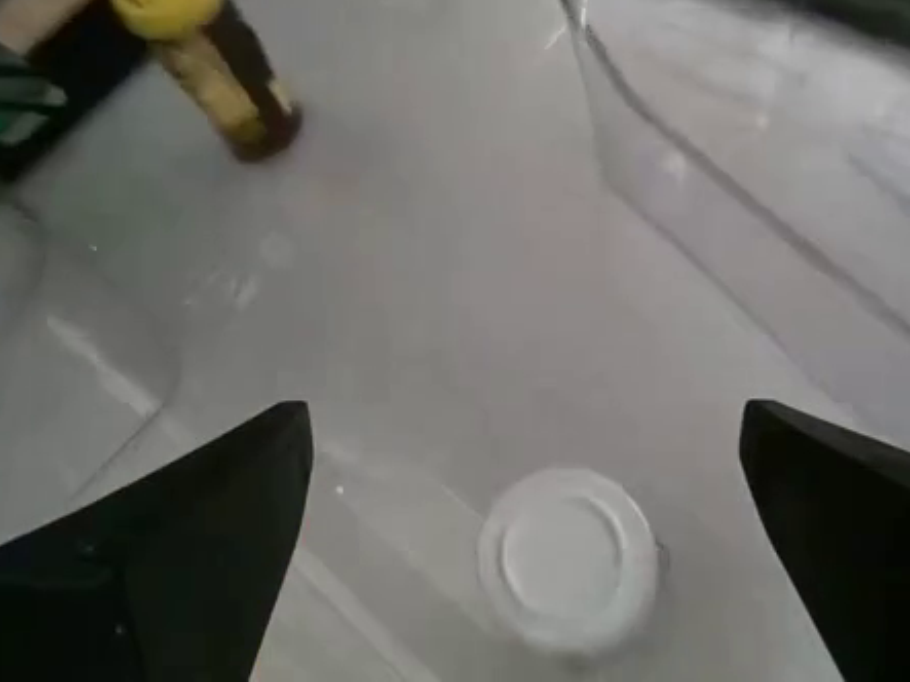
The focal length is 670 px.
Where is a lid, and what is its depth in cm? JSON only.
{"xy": [565, 551], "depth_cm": 16.1}
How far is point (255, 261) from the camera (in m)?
0.354
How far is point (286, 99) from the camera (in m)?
0.369
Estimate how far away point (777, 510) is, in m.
0.096
